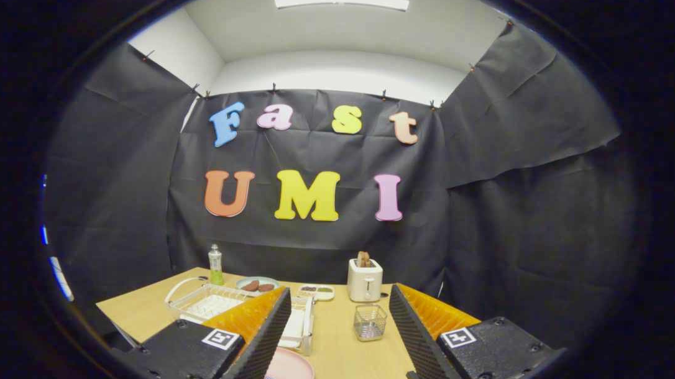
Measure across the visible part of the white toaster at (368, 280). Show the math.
Actual span ≈ 13.2 cm
Opposite edges: (347, 279), (381, 281)
Span in the image = √((381 - 347)² + (281 - 279)²) = 34 px
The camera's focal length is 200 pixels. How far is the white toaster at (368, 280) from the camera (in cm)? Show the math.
Depth = focal length × actual span / span in the image = 200 × 13.2 / 34 = 77.6 cm
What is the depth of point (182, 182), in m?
0.93
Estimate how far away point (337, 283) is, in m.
1.05
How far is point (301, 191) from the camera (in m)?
1.09
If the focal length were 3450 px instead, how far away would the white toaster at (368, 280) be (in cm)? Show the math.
Depth = focal length × actual span / span in the image = 3450 × 13.2 / 34 = 1339.4 cm
